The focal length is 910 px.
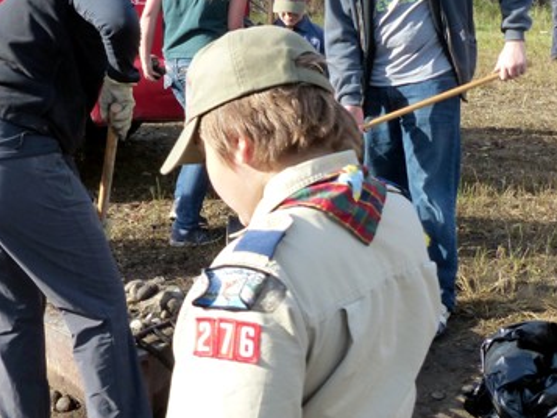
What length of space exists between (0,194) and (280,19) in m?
3.14

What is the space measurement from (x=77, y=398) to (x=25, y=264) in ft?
3.02

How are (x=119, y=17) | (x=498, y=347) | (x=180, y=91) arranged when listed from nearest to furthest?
1. (x=119, y=17)
2. (x=498, y=347)
3. (x=180, y=91)

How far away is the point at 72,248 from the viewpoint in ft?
8.32

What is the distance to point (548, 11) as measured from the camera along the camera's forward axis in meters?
16.2

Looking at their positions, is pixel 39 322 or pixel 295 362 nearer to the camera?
pixel 295 362

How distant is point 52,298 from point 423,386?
1.57m

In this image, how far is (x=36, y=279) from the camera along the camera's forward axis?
2573 millimetres

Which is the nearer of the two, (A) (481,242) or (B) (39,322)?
(B) (39,322)

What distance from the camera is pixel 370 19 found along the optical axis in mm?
3703

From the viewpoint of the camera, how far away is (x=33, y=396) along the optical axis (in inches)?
111

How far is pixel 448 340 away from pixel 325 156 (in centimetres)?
269

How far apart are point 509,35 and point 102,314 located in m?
2.01

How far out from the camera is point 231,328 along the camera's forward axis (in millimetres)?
1148

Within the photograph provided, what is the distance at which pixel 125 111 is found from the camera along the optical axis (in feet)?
11.8

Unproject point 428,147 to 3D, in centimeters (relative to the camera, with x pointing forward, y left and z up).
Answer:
(369, -60, 25)

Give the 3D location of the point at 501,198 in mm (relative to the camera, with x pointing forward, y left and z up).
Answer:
(5642, -1346, 68)

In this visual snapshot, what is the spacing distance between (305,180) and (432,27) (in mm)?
2520

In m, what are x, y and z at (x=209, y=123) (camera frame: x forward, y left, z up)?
(1.36, 0.10, 0.13)

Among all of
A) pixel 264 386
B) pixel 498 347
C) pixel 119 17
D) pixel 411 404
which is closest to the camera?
pixel 264 386

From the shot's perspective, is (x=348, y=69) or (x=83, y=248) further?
(x=348, y=69)

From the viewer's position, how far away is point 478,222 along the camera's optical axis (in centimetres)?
528

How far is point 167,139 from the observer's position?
716cm
